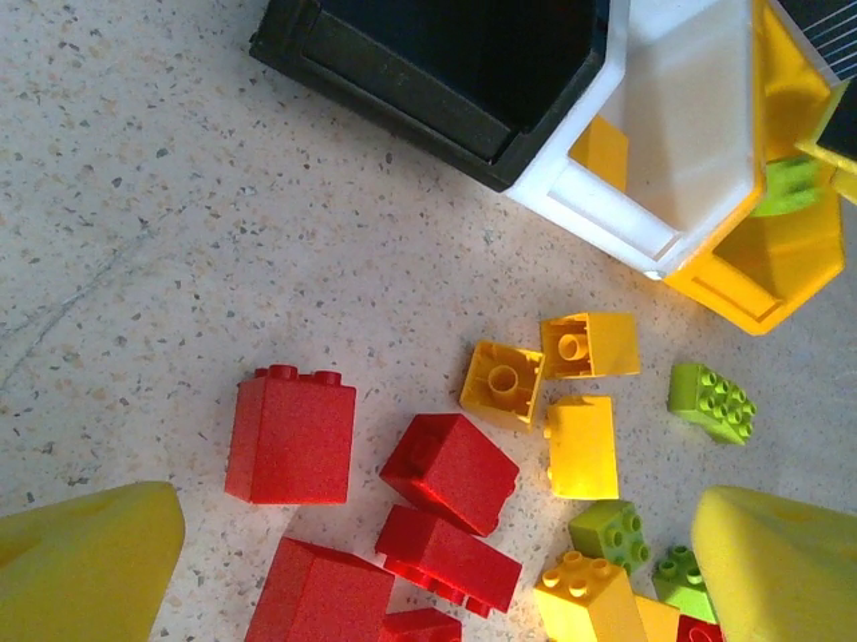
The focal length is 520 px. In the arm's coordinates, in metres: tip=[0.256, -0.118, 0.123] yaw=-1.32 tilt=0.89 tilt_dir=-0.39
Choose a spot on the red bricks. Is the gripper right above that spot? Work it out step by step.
Red bricks: pixel (288, 435)
Where the gripper would land: (277, 475)
Offset right in the picture ≈ 0.003 m
Offset up in the picture ≈ 0.013 m
Picture right, in the arm's axes = (cos(yaw), sin(yaw)) = (cos(-1.32), sin(-1.32)) = (0.248, -0.969)
Picture up, in the arm's axes = (-sin(yaw), cos(yaw)) = (0.969, 0.248)
Move = offset right * picture right + offset up * picture up = 0.003 * (0.248, -0.969) + 0.013 * (0.969, 0.248) = (0.013, 0.000) m
Target = tip + move = (0.256, -0.118) + (0.013, 0.000) = (0.269, -0.118) m
Length of the move = sqrt(0.013^2 + 0.000^2) = 0.013 m
Lined up (within 0.02 m)? 0.013 < 0.02, so yes
